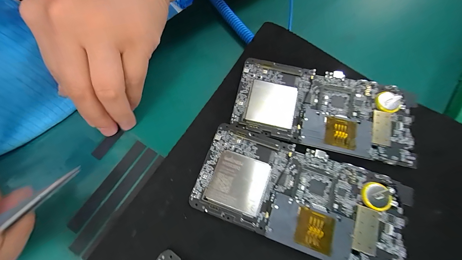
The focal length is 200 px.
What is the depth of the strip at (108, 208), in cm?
16.4
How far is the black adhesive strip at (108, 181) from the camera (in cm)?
16.5
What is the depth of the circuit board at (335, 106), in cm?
17.6
